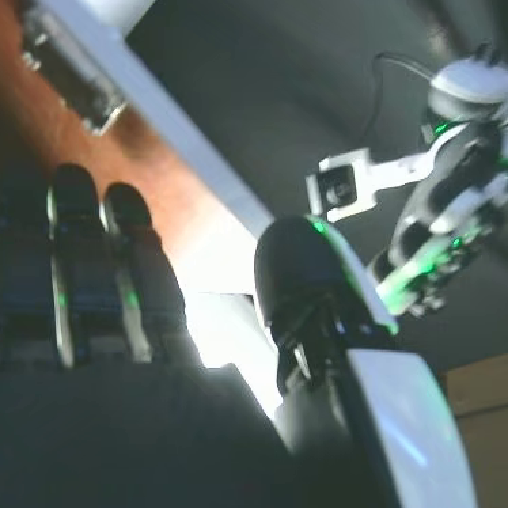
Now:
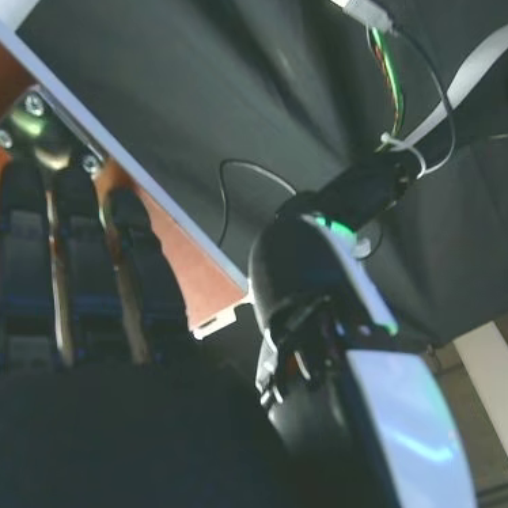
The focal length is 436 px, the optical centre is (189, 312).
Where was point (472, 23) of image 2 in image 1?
out of view
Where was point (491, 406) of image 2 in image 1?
out of view
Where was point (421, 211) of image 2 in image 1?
out of view
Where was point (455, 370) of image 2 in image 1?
out of view
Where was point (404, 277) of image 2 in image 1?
out of view
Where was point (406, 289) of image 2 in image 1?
out of view
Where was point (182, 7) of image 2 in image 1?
out of view
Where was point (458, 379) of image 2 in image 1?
out of view
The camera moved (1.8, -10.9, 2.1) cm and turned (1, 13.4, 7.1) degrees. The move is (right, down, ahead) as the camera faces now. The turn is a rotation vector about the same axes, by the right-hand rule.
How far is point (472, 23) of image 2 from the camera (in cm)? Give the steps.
Same point in image 1: out of view, so can't triangulate
Depth ≈ 63.0 cm
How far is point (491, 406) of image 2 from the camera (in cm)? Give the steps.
Same point in image 1: out of view, so can't triangulate
Depth ≈ 149.6 cm
